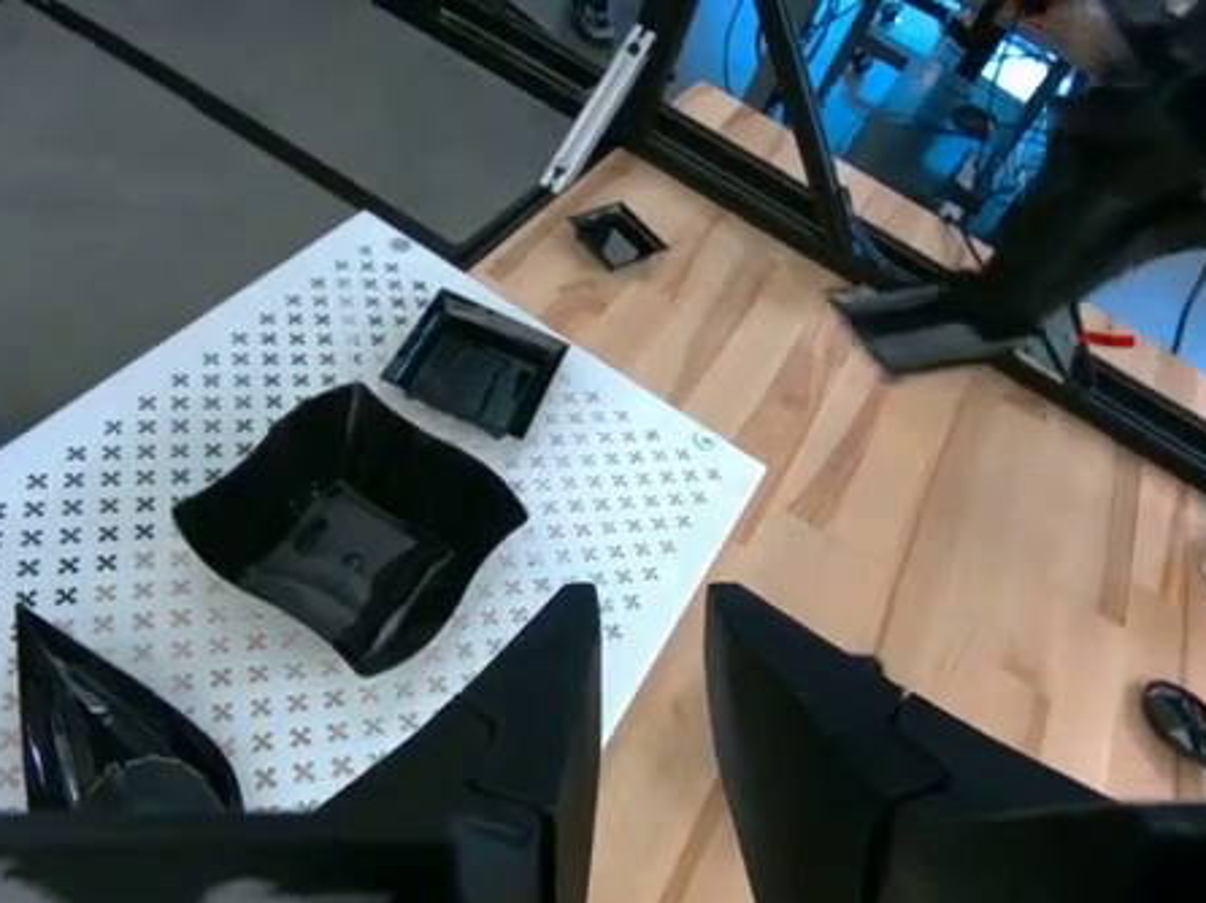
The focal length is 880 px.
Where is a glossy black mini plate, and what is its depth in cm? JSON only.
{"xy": [474, 366], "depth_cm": 37.5}
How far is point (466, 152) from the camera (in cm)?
224.5
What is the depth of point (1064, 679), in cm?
58.0
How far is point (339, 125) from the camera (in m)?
2.170
